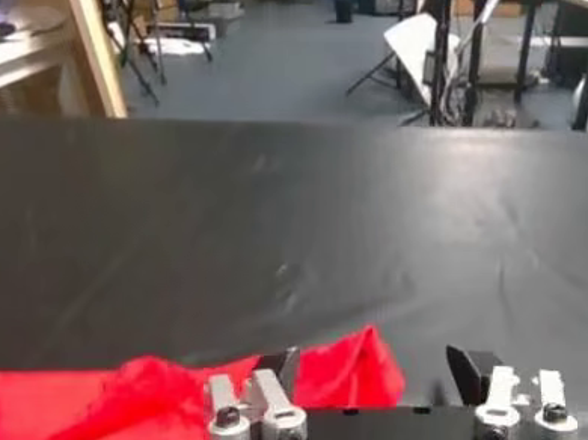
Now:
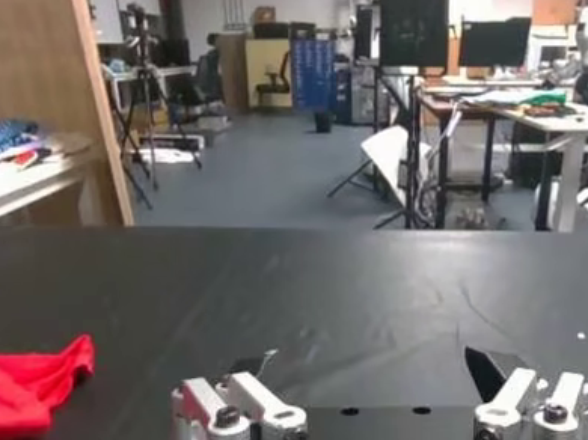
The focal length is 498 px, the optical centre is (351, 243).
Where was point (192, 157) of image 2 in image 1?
[202, 48]
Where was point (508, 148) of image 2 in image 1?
[548, 42]
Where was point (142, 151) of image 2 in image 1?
[148, 41]
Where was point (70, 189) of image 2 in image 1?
[44, 75]
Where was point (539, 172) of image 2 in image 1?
[582, 68]
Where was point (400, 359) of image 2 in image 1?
[422, 315]
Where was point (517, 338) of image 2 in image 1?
out of view
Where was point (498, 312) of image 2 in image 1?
[562, 246]
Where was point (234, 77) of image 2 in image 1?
out of view
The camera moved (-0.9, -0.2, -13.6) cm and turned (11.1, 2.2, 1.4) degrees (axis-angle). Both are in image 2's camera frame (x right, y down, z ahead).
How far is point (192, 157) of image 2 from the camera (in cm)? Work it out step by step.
In image 1: (202, 48)
Lens distortion: small
Without the rotation = (202, 48) rotated by (-11.1, -2.2, -1.4) degrees = (186, 155)
Disparity in x = 186 - 192 = -6 px, too small to triangulate
Depth by eye: about 453.1 cm
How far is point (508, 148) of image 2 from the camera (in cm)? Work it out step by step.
In image 1: (548, 42)
Lens distortion: small
Without the rotation = (548, 42) rotated by (-11.1, -2.2, -1.4) degrees = (512, 145)
Disparity in x = 512 - 508 = 4 px, too small to triangulate
Depth by eye: about 387.9 cm
